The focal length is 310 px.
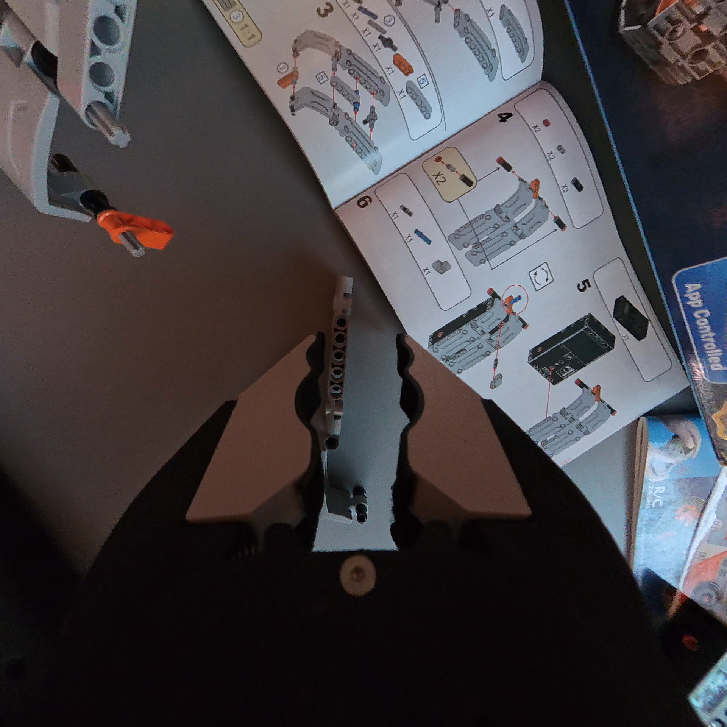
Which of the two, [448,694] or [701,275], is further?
[701,275]

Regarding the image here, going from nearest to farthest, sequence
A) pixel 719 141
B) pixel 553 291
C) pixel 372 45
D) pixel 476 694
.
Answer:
pixel 476 694
pixel 719 141
pixel 372 45
pixel 553 291

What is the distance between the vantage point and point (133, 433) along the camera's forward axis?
0.158 meters

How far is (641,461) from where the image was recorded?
0.573ft

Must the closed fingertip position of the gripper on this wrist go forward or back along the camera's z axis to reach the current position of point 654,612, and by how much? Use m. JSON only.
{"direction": "forward", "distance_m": 0.033}

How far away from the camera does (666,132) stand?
4.56 inches

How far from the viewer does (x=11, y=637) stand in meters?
0.142

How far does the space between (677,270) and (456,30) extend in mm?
141

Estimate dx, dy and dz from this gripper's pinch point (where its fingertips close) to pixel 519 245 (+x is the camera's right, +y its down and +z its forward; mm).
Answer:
(82, -47, 3)

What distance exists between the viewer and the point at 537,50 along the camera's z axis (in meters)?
0.144

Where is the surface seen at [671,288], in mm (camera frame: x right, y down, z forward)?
(133, -32, 132)

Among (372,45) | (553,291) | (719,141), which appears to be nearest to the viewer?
(719,141)

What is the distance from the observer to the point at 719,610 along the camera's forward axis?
0.620ft

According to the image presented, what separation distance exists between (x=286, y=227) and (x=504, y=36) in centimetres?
13.0

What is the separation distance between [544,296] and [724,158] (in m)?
0.073

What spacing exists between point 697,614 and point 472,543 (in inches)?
9.32

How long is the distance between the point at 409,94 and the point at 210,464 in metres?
0.169

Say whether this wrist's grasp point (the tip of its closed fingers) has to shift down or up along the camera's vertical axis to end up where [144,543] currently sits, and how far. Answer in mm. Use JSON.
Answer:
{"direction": "down", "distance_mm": 48}

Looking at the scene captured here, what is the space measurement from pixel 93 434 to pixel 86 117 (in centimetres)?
14.9

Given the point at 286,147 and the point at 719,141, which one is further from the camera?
the point at 286,147

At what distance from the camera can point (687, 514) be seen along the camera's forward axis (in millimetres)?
180

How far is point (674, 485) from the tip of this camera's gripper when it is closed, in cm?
20.1

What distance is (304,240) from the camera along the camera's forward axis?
0.154 m

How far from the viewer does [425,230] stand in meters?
0.151

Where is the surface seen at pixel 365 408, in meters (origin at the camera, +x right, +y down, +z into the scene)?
(0.001, 0.024, 0.165)

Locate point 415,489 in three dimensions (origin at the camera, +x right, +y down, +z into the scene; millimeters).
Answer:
(12, 29, 70)

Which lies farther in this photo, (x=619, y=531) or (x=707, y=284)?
(x=619, y=531)
